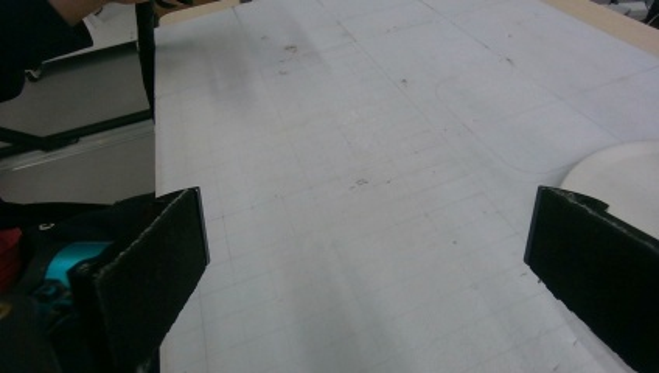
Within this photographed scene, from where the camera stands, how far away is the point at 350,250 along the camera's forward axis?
0.230m

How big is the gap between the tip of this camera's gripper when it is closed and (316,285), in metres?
0.120

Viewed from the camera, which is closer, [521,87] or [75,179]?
[521,87]

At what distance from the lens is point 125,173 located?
119.0 cm

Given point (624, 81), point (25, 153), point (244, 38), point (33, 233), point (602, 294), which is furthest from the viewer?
point (25, 153)

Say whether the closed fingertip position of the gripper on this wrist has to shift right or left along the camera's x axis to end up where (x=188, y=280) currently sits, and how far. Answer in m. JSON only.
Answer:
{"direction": "left", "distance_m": 0.042}

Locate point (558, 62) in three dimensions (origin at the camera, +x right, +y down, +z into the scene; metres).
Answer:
(0.240, -0.128, 0.350)

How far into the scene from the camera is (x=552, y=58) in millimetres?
356

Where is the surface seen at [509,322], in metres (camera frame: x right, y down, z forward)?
(0.102, 0.077, 0.190)

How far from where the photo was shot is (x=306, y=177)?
278mm

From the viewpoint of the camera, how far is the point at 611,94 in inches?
12.14

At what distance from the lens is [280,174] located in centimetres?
28.3

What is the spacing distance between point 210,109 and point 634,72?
0.422 meters

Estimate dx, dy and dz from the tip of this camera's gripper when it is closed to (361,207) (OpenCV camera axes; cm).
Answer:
(1.5, 0.9, 14.0)

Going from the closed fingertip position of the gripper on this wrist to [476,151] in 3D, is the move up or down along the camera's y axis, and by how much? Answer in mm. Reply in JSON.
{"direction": "up", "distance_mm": 35}

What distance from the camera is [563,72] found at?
1.109 ft

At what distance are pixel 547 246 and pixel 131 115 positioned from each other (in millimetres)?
1577

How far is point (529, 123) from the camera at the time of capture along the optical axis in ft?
0.965

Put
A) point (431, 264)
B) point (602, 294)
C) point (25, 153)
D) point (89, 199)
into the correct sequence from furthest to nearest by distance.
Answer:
point (25, 153) → point (89, 199) → point (431, 264) → point (602, 294)

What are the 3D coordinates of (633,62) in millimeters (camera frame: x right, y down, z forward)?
(304, -123, 335)

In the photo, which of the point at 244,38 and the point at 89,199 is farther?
the point at 89,199

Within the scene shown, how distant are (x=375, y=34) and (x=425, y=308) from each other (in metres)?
0.347

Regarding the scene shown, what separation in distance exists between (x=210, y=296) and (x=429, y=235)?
0.151 meters

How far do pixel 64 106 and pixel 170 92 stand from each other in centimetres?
148.6

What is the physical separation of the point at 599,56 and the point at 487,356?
34.4 centimetres

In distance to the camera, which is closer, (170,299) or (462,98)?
(170,299)

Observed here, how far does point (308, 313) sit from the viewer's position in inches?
8.09
